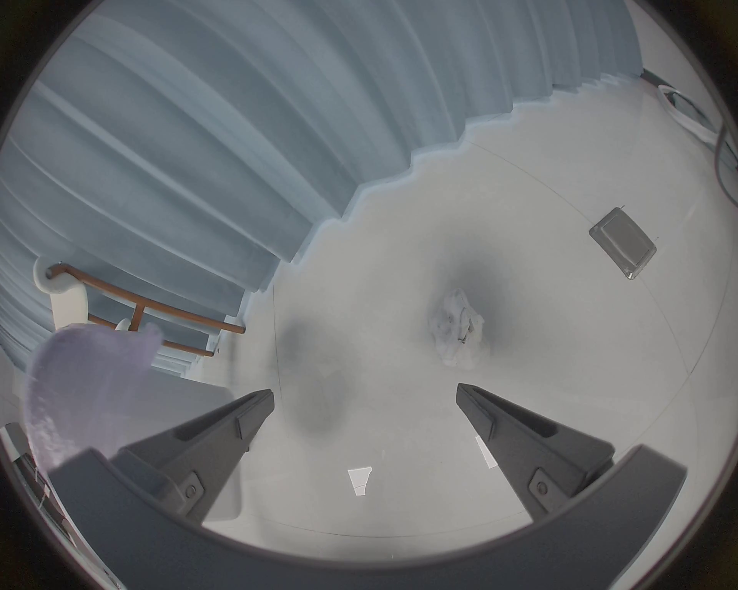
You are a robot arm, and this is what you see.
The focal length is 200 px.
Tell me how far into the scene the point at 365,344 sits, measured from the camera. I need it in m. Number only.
0.395

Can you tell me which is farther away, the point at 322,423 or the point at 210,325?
point at 210,325

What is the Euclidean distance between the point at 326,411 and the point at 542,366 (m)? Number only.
0.404

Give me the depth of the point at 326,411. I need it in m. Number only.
0.382

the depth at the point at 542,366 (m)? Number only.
0.220

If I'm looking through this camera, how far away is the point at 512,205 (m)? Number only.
0.321

